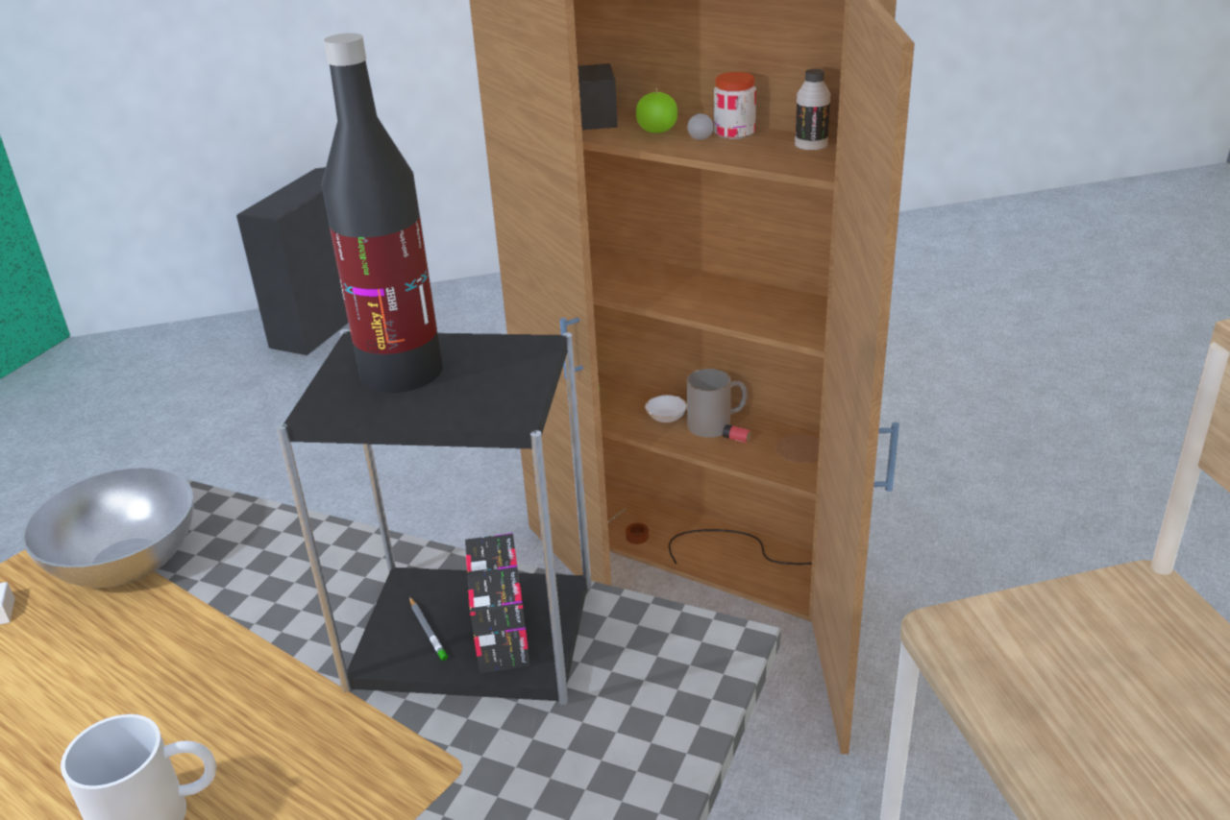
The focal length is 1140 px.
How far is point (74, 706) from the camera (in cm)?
114.5
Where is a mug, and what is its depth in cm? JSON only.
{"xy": [121, 757], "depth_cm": 102.9}
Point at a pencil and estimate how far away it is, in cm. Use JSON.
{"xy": [429, 631], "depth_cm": 117.9}
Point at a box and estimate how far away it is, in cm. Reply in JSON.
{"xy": [496, 603], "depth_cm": 109.6}
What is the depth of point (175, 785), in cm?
100.8
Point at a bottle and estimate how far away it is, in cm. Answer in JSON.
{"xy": [377, 235], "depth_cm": 93.2}
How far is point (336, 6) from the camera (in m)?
3.070
